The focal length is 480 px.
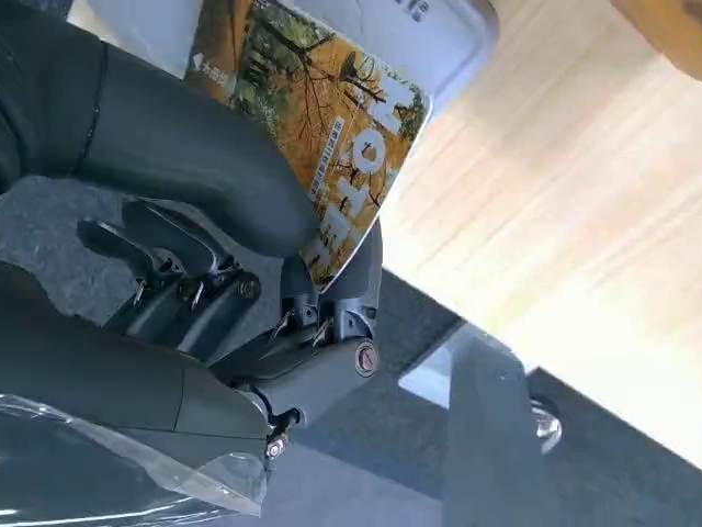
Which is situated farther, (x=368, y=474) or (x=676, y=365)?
(x=368, y=474)

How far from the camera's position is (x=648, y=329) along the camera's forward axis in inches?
11.19

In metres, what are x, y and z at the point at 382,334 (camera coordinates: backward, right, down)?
(-1.327, 0.084, 0.197)

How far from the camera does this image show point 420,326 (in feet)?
4.275

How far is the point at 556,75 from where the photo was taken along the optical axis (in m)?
0.201

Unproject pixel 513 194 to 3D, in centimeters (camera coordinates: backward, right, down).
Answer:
(-23.0, 7.7, -3.3)

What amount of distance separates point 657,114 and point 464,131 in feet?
0.279

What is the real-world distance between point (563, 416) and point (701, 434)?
4.509 feet

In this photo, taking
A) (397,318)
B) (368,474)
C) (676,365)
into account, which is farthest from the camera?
(368,474)

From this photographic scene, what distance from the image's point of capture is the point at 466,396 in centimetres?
119.3

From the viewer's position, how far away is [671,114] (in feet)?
0.707

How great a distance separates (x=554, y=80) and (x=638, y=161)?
6.1 centimetres

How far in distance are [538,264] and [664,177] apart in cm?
6.8

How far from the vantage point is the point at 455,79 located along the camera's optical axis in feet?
0.555

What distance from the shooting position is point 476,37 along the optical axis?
0.162 meters

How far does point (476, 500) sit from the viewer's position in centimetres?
101.3

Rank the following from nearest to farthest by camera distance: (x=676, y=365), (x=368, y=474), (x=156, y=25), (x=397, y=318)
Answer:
(x=156, y=25)
(x=676, y=365)
(x=397, y=318)
(x=368, y=474)

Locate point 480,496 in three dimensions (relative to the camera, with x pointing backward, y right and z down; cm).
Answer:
(-101.4, 27.3, 49.4)

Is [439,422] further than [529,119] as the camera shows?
Yes

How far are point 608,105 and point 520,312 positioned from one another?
115 millimetres

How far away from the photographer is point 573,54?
19.8 cm

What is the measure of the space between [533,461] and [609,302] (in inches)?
39.13

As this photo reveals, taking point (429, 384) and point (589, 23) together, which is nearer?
point (589, 23)
